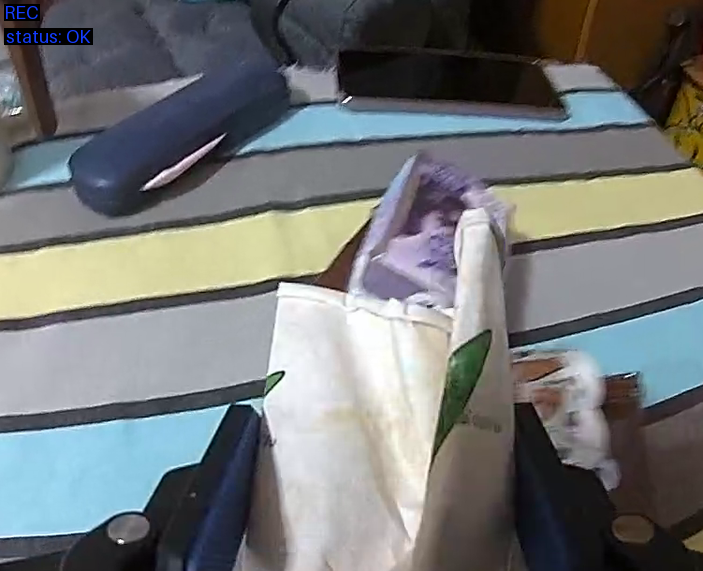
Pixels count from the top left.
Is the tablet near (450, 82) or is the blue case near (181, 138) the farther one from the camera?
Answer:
the tablet
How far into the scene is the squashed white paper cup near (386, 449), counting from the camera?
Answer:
about 99 millimeters
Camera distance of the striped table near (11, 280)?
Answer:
about 238 millimeters
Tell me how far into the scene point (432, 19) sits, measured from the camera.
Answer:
about 521 millimeters
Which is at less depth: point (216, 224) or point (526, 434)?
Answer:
point (526, 434)
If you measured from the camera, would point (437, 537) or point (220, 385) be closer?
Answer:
point (437, 537)
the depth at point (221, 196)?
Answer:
about 287 millimeters
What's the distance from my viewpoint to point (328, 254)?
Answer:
about 260 millimeters
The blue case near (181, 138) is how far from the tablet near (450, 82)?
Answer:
about 185 millimeters
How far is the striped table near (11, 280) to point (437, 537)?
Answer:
about 235 millimeters
